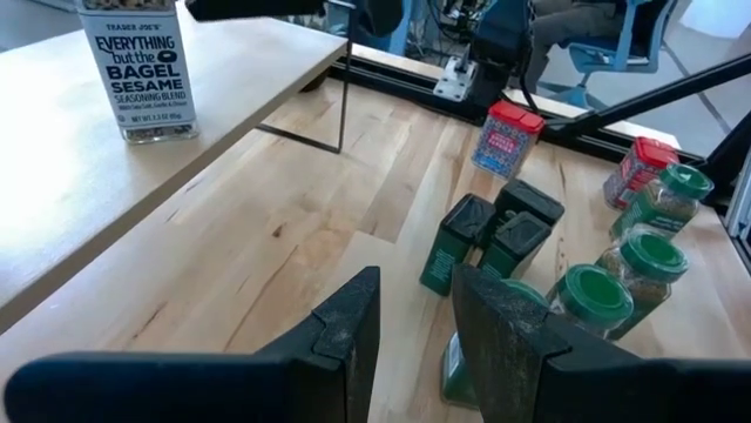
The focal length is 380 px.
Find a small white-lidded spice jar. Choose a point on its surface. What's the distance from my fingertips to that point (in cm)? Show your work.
Where the fingertips would meet: at (413, 281), depth ≈ 11.0 cm
Small white-lidded spice jar: at (132, 27), depth ≈ 18.4 cm
Forward = object depth − fingertip depth = 18.4 − 11.0 = 7.4 cm
Right of the fingertips ≈ -13.0 cm
Down from the fingertips ≈ -11.1 cm
Straight-line distance = √(forward² + right² + down²) = √(7.4² + (-13.0)² + (-11.1)²) = 18.6 cm
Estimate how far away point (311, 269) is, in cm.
36.2
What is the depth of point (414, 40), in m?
2.363
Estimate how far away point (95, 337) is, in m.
0.285
